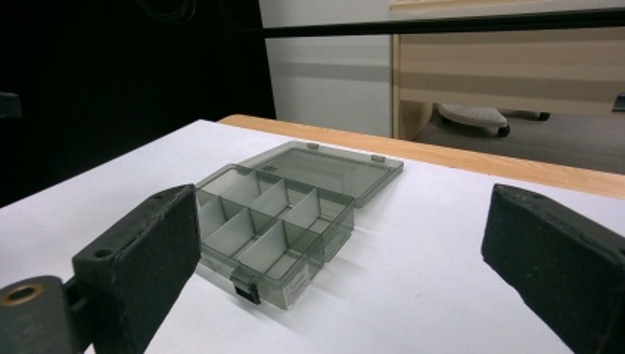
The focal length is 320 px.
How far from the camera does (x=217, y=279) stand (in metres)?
0.317

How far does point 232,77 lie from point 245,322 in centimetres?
148.2

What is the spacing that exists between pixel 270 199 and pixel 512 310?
0.831 ft

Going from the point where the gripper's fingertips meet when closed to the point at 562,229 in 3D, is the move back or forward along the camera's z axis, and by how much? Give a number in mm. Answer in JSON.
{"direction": "back", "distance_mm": 46}

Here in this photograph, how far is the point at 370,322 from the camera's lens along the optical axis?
10.17 inches

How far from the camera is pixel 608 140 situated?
5.213 ft

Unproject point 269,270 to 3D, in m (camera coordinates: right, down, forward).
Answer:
(-0.042, 0.091, 0.311)

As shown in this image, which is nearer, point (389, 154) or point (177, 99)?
point (389, 154)

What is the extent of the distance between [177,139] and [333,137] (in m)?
0.323

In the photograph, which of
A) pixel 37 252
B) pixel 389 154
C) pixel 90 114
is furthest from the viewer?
pixel 90 114

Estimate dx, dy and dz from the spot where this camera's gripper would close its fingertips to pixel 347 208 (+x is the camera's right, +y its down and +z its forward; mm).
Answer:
(27, 26, 213)

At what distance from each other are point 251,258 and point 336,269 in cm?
8.3

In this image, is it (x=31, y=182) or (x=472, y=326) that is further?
(x=31, y=182)

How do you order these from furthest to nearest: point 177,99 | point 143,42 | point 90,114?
point 177,99, point 143,42, point 90,114

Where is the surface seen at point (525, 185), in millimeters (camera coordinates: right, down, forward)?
(260, 10, 387)

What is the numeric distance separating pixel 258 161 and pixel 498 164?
364 millimetres

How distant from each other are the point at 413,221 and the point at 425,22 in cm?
91.5

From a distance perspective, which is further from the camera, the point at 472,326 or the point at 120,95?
the point at 120,95

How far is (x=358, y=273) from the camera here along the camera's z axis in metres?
0.303

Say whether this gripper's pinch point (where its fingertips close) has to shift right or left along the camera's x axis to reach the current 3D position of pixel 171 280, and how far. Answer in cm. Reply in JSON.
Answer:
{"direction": "left", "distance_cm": 4.3}

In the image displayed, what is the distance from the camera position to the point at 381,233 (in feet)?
1.137

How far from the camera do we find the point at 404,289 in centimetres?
28.1

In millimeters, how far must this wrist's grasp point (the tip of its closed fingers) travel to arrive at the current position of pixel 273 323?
199

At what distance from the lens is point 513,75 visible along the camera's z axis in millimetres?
1237

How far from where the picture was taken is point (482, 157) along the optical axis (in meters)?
0.491

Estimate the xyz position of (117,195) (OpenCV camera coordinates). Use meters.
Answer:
(-0.298, 0.029, 0.488)

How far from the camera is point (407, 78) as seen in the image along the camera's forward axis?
58.26 inches
